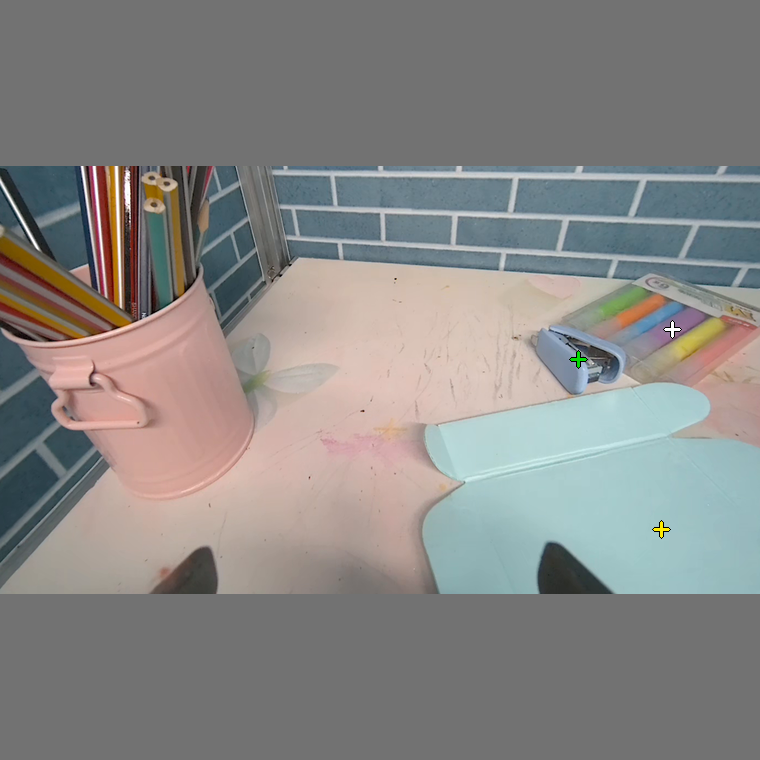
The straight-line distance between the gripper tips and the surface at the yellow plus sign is 0.198m.
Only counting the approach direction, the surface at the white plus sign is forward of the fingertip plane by 0.218m.
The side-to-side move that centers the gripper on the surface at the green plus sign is 0.153m right.
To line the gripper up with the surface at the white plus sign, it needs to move 0.253m right.
